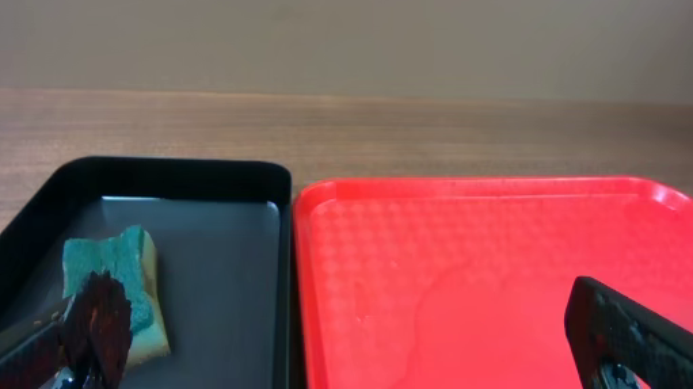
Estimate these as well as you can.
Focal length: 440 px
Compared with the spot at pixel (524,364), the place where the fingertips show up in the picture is higher.
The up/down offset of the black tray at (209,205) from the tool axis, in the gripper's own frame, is 142 mm down.
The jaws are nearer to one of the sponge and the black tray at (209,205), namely the sponge.
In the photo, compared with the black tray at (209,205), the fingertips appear lower.
